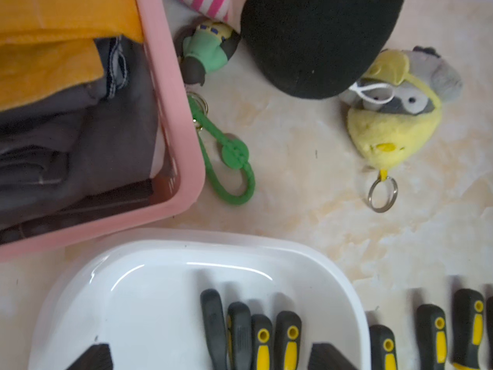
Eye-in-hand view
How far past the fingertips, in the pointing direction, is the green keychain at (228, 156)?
Roughly 5.3 in.
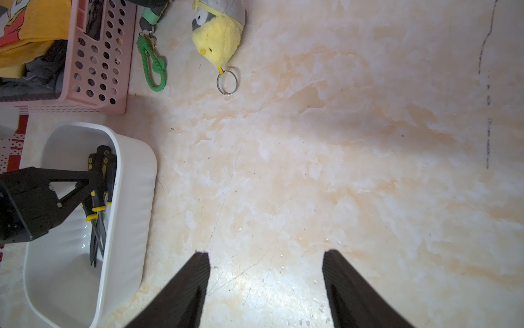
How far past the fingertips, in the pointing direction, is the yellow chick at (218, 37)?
Roughly 7.4 in.
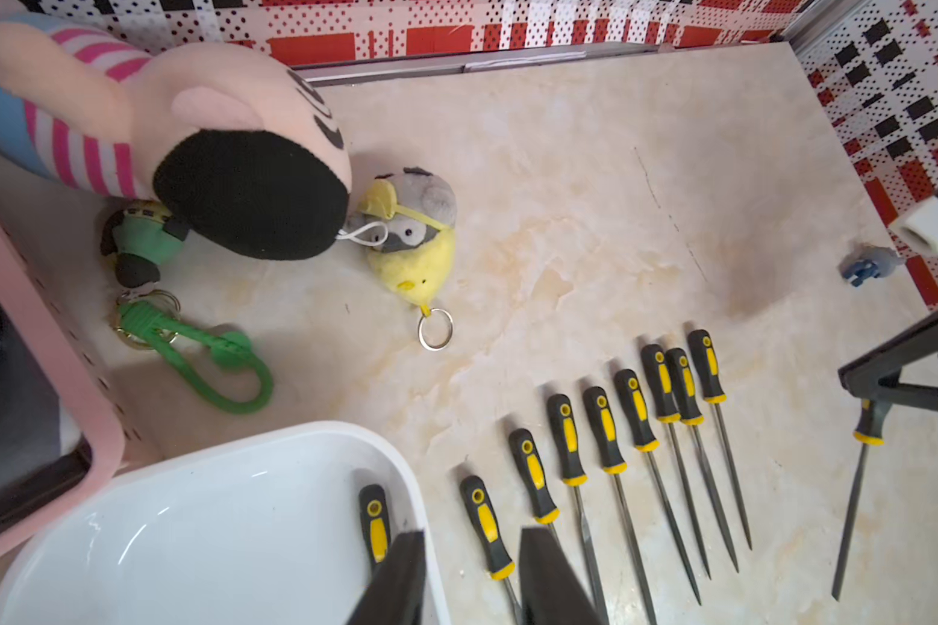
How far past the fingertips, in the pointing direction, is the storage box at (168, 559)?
Roughly 3.0 in.
